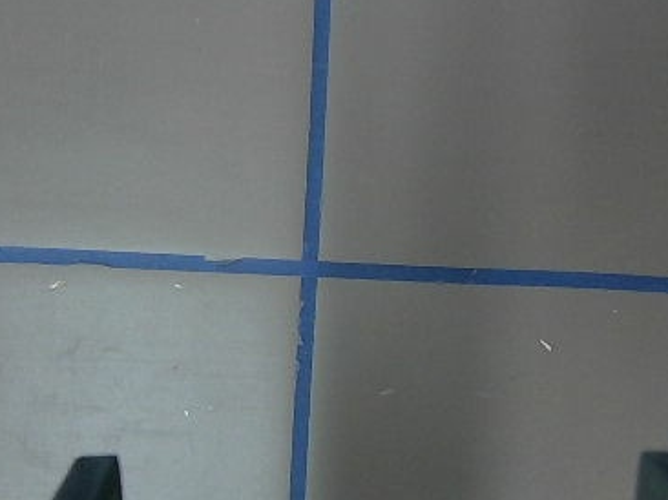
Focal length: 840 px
The spot at pixel 499,312 has a depth from the camera of 520 millimeters.
Looking through the camera, the spot at pixel 555,166 is about 523 millimeters away.
The estimated depth of the spot at pixel 216,387 from the camera is 510 millimeters.
The camera depth at the spot at pixel 170,88 is 508 millimeters.
The camera depth at the spot at pixel 15,199 is 502 millimeters.
The spot at pixel 245,269 sits 510 millimeters from the camera.
The camera depth at the spot at pixel 152,416 is 507 millimeters.
